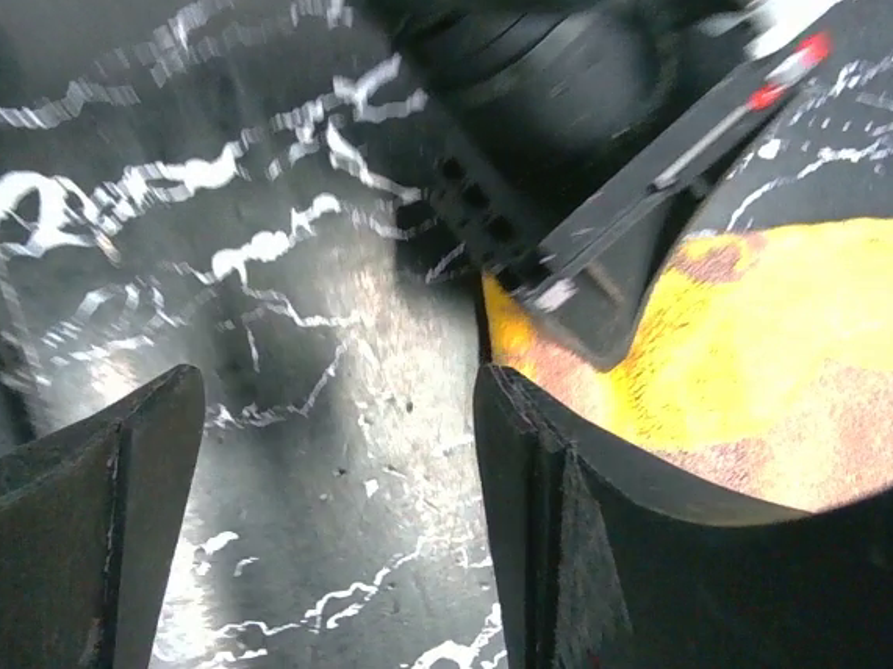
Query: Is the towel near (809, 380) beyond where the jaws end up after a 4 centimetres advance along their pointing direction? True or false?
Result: True
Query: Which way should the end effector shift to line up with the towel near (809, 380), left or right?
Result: Right
